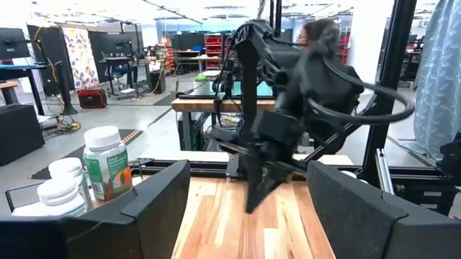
From which side should air be blown at the cap at (101,136) to move it toward the photo's middle, right or left?
Answer:
left
With y pointing up, when moving the mouse from the cap at (101,136) to the small white bottle at (61,200), is the vertical offset negative or positive?
Answer:
negative
